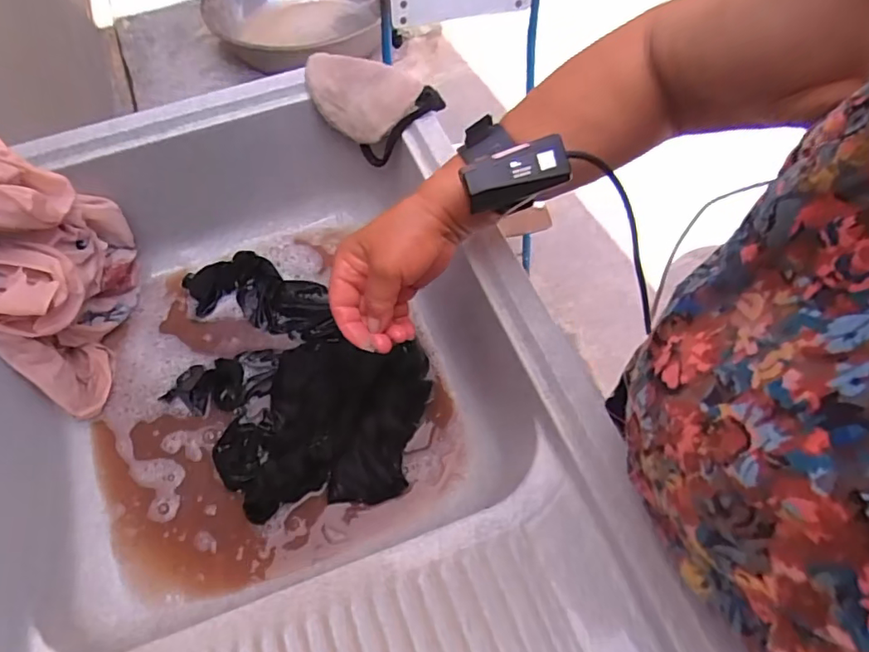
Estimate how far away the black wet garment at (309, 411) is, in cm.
60.1
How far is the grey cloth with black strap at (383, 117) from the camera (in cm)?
58.5
